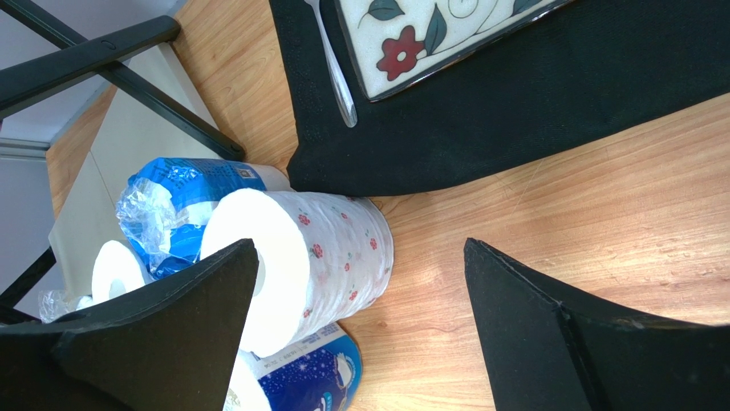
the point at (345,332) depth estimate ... 325 mm
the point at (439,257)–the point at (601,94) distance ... 155 mm
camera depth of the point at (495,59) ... 257 mm
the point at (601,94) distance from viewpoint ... 220 mm
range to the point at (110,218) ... 543 mm
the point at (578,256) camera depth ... 242 mm
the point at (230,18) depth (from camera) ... 426 mm
